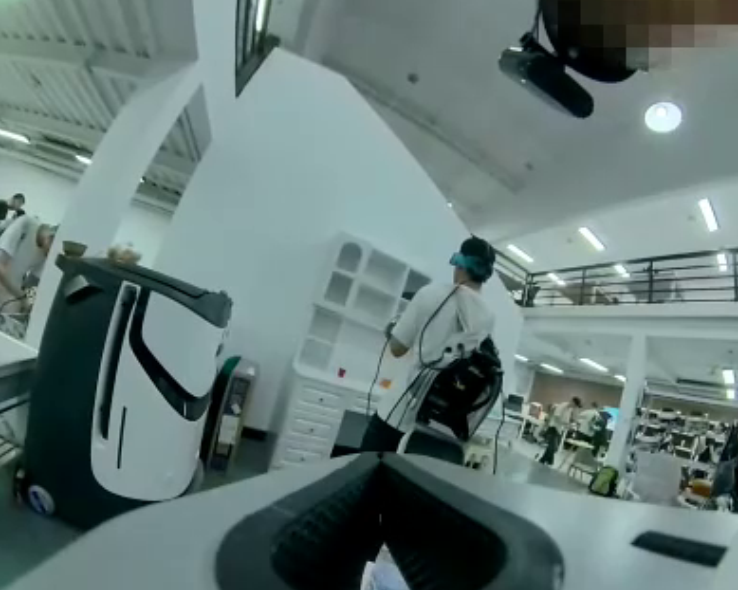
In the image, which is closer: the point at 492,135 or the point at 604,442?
the point at 604,442

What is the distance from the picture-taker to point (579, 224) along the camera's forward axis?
5.74 meters

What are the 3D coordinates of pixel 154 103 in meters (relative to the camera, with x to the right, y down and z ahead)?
(-1.176, -1.074, 1.215)

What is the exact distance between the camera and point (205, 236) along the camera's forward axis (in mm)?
2109

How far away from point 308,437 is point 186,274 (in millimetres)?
1537

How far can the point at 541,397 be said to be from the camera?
6.82 m

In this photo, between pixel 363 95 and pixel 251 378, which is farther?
pixel 363 95

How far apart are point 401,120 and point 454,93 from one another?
130.7 cm

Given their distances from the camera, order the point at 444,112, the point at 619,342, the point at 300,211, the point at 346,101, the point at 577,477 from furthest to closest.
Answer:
the point at 444,112
the point at 619,342
the point at 577,477
the point at 346,101
the point at 300,211

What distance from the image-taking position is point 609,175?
452.6cm

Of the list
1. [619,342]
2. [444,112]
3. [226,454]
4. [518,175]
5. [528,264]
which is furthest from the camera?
[528,264]

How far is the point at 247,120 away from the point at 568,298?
620.6cm

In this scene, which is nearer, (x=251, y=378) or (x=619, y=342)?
(x=251, y=378)

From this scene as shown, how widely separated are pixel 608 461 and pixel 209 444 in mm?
4702

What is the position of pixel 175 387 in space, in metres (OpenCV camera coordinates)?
(-0.681, 0.317, 0.867)

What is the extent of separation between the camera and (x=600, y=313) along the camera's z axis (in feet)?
13.15

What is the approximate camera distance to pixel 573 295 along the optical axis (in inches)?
198.52

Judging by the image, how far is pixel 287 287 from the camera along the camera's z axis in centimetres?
230.6

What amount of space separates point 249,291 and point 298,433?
1.16 metres

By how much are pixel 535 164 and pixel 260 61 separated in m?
5.53

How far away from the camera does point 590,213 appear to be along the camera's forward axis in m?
5.29

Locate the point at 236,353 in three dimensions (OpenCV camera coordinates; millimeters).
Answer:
(-1053, 456, 2124)

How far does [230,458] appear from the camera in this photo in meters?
1.48
